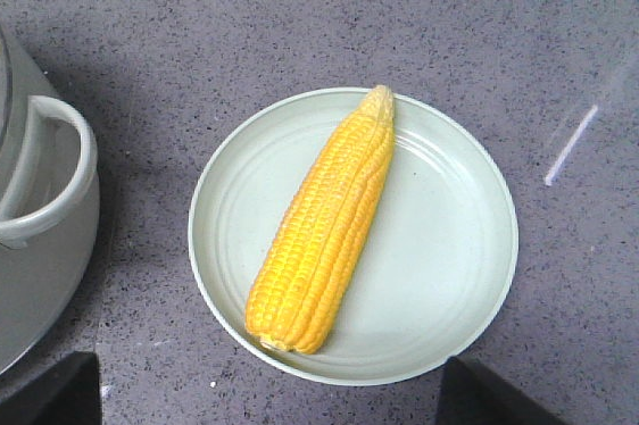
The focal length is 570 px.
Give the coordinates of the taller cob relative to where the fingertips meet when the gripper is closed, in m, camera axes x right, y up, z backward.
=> (0.016, 0.022, -0.186)
